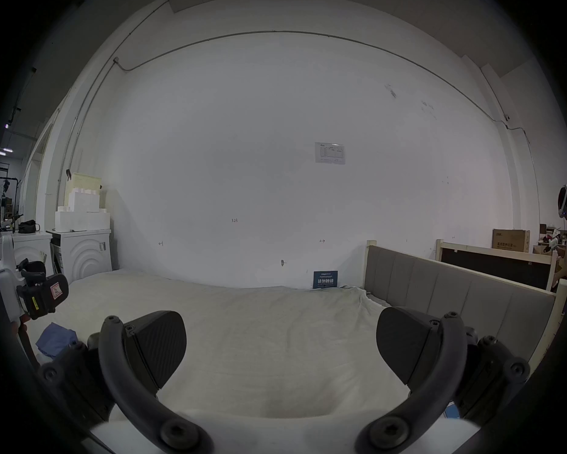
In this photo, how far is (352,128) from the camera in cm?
116.3

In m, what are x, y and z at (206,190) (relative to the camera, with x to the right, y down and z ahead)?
(-0.565, -0.269, 1.165)

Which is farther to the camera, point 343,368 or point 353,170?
point 353,170

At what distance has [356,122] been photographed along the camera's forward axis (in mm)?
1162

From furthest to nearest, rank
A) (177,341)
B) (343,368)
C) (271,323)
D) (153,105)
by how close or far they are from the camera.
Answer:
1. (153,105)
2. (271,323)
3. (343,368)
4. (177,341)

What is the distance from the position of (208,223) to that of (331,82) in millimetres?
1585

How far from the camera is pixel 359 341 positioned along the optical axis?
516 mm

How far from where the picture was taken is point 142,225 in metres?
1.162

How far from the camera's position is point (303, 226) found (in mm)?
1180

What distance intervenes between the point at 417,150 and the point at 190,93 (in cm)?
216.1

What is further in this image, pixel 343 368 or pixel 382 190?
pixel 382 190

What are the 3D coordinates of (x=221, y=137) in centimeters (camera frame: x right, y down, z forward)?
(-47.5, -68.6, 115.3)

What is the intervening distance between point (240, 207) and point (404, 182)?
132.7cm

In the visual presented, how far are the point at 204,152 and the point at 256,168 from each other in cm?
44.1

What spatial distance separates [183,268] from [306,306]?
0.954m

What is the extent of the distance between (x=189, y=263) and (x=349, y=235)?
3.939 feet

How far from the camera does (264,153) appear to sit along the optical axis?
1.162m

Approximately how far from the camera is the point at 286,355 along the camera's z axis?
481 millimetres

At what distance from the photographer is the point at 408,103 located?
3.792ft

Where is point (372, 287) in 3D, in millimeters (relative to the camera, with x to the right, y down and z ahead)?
(554, 377, 944)

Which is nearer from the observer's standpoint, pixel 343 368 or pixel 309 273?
pixel 343 368

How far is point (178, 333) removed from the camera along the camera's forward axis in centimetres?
7.2

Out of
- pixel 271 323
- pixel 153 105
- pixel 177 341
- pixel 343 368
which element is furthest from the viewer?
pixel 153 105
